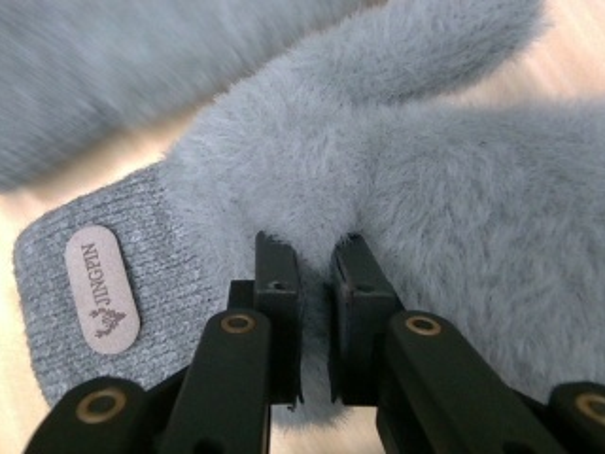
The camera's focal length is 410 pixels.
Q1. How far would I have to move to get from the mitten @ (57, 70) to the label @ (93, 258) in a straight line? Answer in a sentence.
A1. Between the mitten @ (57, 70) and the label @ (93, 258), the distance is 3.5 inches.

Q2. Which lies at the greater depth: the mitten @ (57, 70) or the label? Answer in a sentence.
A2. Comparing the label and the mitten @ (57, 70), the more distant object is the mitten.

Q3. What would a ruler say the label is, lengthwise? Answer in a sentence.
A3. At full length, the label measures close to 1.3 inches.

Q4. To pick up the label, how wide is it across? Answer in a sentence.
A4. To grasp the label, the gripper must open about 0.5 inches.

